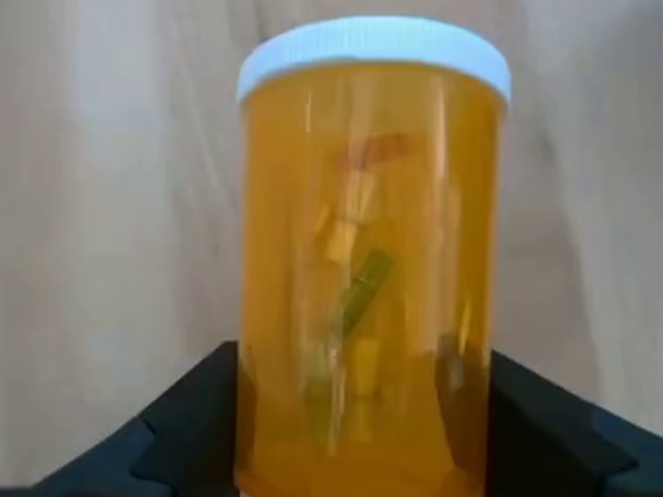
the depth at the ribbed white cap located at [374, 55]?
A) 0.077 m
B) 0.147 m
A

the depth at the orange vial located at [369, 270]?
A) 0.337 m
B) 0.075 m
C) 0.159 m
B

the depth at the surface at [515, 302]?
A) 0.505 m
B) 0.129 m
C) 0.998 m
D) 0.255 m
B

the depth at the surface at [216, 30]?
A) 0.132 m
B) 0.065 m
A

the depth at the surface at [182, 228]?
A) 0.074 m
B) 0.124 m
B

